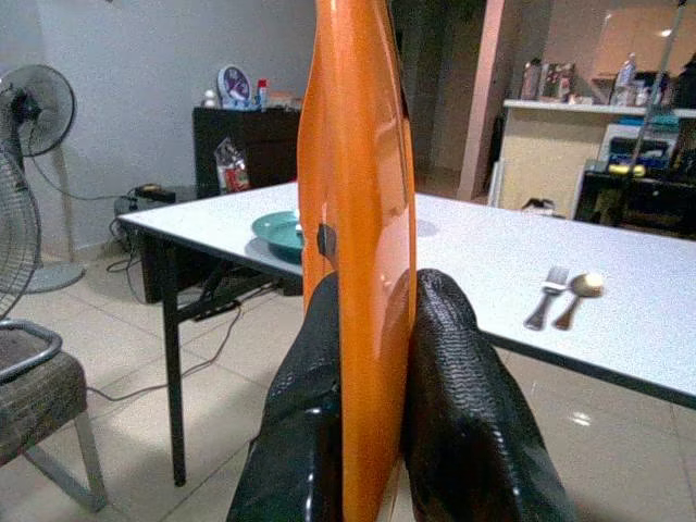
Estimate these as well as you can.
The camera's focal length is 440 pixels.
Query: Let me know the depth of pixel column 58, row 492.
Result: 97.6 cm
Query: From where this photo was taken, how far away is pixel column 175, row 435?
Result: 95.9 cm
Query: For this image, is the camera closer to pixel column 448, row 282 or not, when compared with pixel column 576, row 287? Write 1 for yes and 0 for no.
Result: 1
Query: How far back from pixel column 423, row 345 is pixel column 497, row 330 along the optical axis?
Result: 41.6 cm
